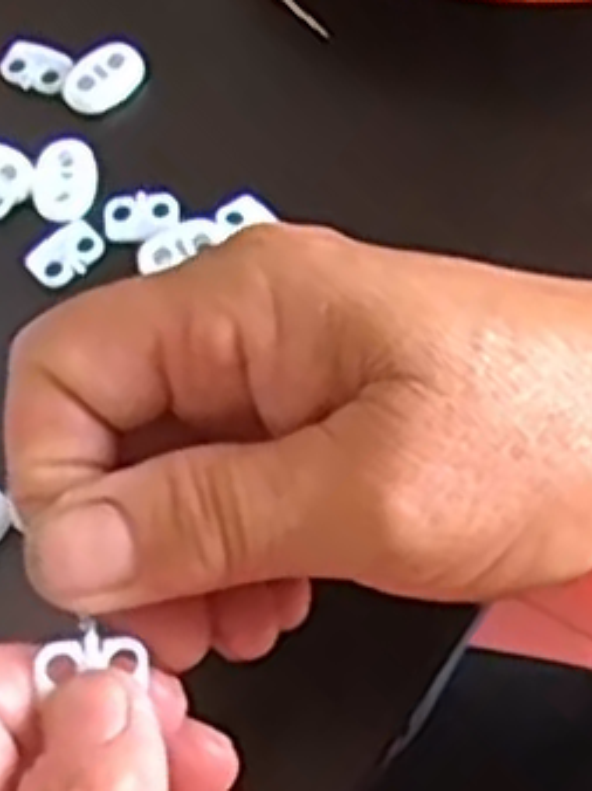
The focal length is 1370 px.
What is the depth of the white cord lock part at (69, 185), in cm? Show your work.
Edges: (66, 137), (66, 222)
True size: about 2.2 cm
Apparent size = 222 - 137 = 85 px
Depth = focal length * true size / apparent size = 1370 * 2.2 / 85 = 35.5 cm
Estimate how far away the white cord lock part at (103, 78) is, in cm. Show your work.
Edges: (67, 106), (140, 52)
True size: about 2.4 cm
Apparent size = sqrt((140 - 67)^2 + (106 - 52)^2) = 91 px
Depth = focal length * true size / apparent size = 1370 * 2.4 / 91 = 36.1 cm
